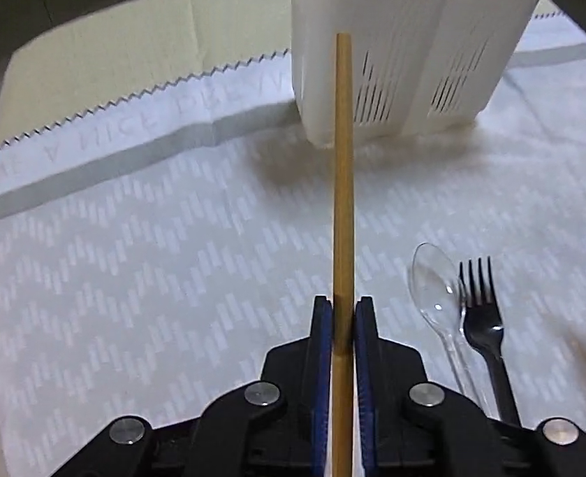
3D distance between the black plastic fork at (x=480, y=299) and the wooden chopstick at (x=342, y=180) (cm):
14.3
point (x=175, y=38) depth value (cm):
33.9
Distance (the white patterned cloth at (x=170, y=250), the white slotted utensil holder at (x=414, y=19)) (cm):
18.9
